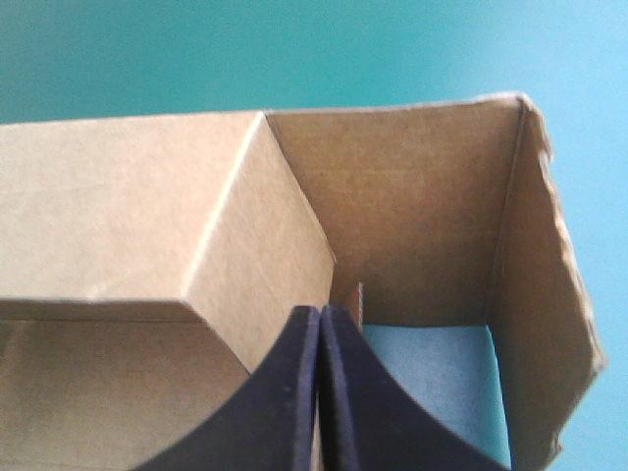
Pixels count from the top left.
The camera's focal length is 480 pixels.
The range from the camera to the point at column 461, row 411 is 12 inches.
Taking depth into account, the point at column 571, row 166 and the point at column 581, row 76 are 3 inches apart.
Of the pair the point at column 66, row 116 and the point at column 587, row 139, the one farther out is the point at column 66, row 116.
